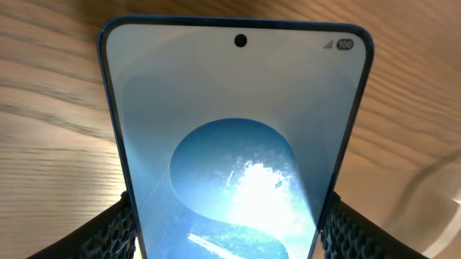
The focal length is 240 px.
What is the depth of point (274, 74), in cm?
6.6
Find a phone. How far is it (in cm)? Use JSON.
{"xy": [234, 91], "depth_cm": 6.7}
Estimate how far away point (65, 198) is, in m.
0.146
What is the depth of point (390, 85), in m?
0.221
